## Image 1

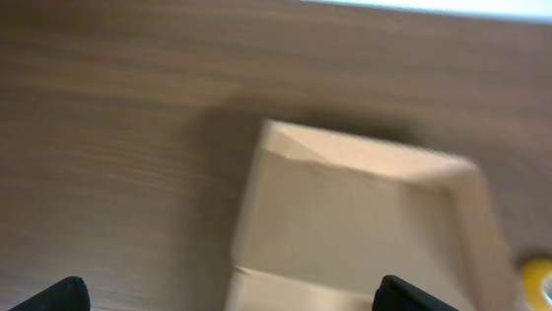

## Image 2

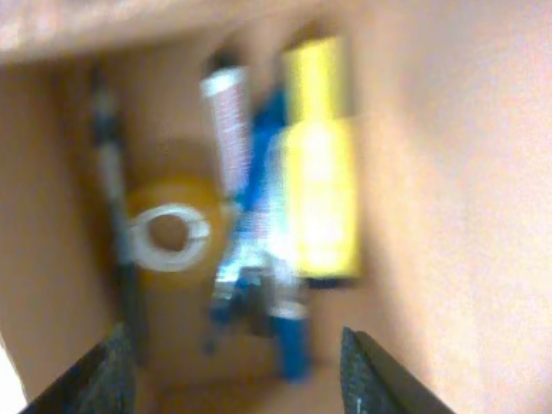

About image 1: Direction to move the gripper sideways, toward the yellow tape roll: right.
